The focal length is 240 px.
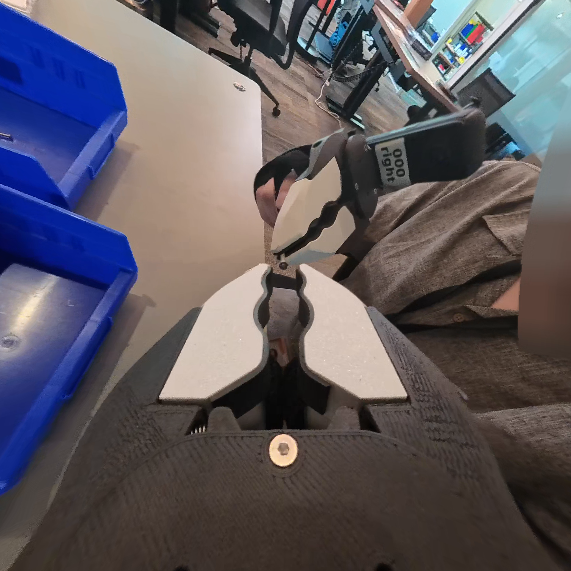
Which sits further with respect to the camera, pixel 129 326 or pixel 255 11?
pixel 255 11

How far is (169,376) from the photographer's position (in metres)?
0.07

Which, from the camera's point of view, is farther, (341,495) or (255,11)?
(255,11)

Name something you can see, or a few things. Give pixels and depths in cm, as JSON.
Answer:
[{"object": "beige table", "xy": [185, 154], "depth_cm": 46.0}]

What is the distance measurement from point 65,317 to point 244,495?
33.0cm

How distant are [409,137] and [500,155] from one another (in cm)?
500.8

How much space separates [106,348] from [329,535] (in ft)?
1.05

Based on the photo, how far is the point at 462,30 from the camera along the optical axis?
3.75m

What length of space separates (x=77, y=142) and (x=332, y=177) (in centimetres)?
41.7

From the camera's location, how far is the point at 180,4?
201.7cm

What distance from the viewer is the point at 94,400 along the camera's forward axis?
9.96 inches

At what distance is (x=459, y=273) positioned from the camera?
0.980 ft

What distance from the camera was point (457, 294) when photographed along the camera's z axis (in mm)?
294

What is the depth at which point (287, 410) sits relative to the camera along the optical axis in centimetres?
35.1

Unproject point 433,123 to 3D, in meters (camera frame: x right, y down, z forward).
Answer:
(0.109, -0.119, 0.176)

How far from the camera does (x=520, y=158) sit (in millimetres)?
3498

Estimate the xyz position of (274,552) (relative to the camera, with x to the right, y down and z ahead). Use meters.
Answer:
(-0.002, 0.042, 0.038)
